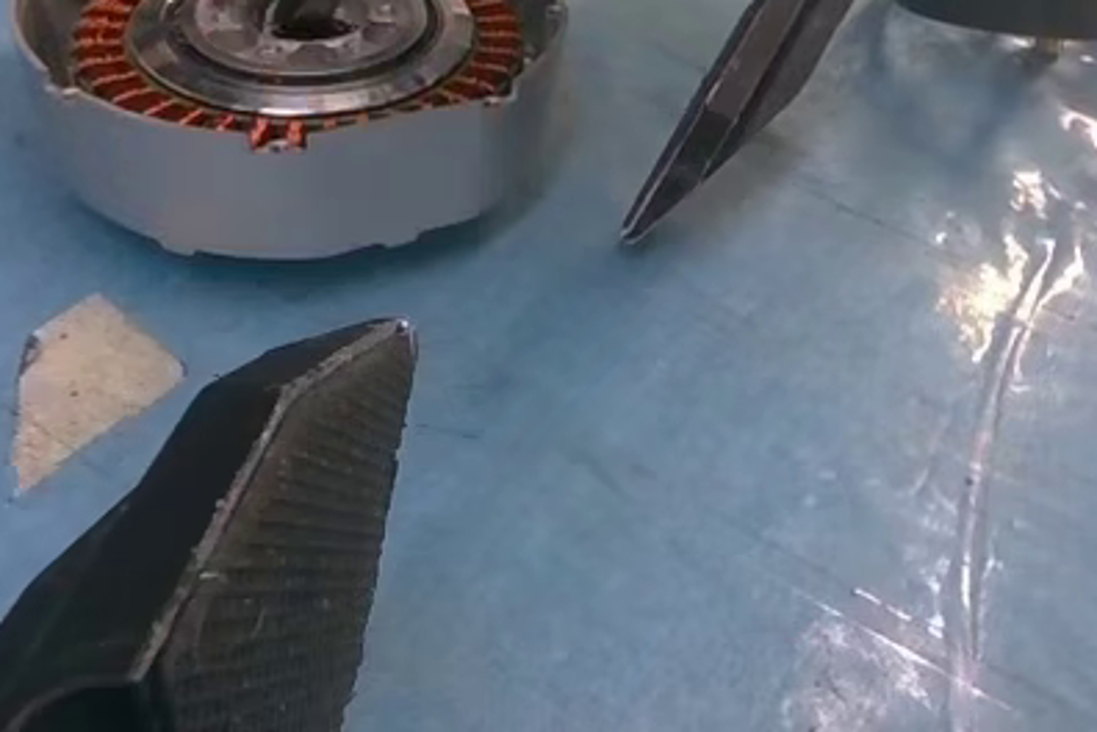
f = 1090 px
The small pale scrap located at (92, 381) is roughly 2.4 cm across.
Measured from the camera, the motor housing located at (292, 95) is 17.8 cm away.
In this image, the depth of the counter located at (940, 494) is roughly 16.8 cm.
